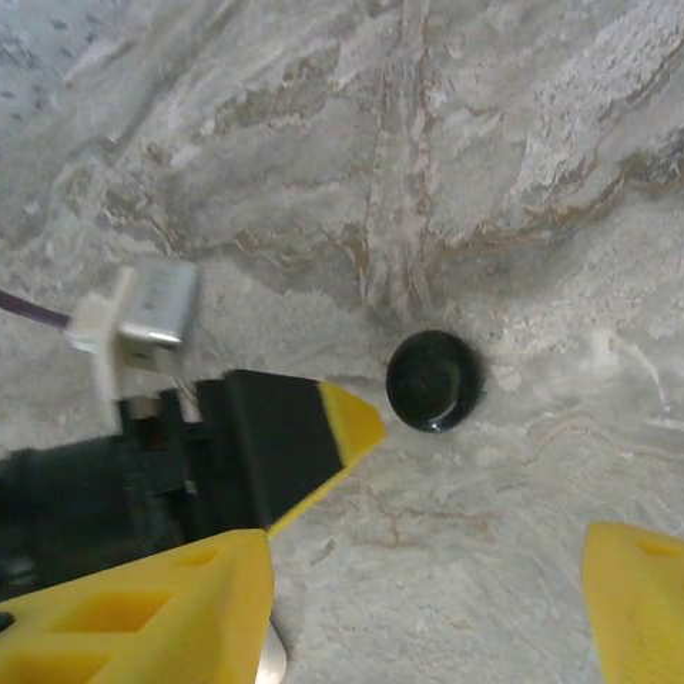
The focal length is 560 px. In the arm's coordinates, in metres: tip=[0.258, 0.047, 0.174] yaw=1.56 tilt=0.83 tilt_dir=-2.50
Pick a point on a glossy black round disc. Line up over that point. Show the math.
Glossy black round disc: pixel (433, 371)
Where the gripper would land: (647, 484)
Error right in the image ≈ -0.088 m
Error up in the image ≈ 0.050 m
Image right, in the arm's axes = (cos(yaw), sin(yaw)) = (cos(1.56), sin(1.56)) = (0.011, 1.000)
Image up, in the arm's axes = (-sin(yaw), cos(yaw)) = (-1.000, 0.011)
Move = error right × image right + error up × image up = -0.088 × (0.011, 1.000) + 0.050 × (-1.000, 0.011) = (-0.051, -0.087) m
Target = tip + move = (0.258, 0.047) + (-0.051, -0.087) = (0.207, -0.040) m
Length of the move = √((-0.051)² + (-0.087)²) = 0.101 m
Lined up to begin with (within 0.02 m)? 0.101 ≥ 0.02, so no
